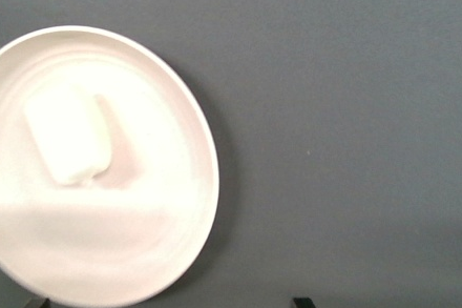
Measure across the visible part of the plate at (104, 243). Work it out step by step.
Actual span ≈ 19.8 cm
Edges: (84, 27), (84, 307)
Span in pixels = 307 − 27 = 280 px
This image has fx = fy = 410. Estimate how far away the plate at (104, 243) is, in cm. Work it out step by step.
Depth = focal length × actual span / span in pixels = 410 × 19.8 / 280 = 29.0 cm
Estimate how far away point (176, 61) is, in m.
0.275
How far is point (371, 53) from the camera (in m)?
0.250
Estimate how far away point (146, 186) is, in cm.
28.9
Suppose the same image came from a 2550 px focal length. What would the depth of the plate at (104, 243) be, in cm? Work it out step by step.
Depth = focal length × actual span / span in pixels = 2550 × 19.8 / 280 = 180.3 cm
